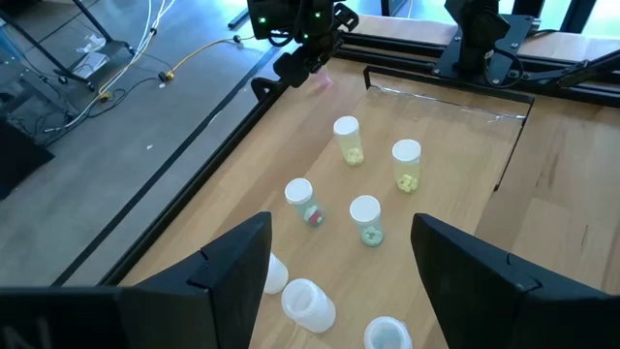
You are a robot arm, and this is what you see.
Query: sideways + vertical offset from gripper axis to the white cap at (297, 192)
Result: 2.5 cm to the left and 6.1 cm down
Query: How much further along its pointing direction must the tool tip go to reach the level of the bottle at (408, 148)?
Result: 19.0 cm
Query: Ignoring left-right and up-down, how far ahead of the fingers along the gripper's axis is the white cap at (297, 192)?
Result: 18.2 cm
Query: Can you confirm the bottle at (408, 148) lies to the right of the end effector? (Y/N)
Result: Y
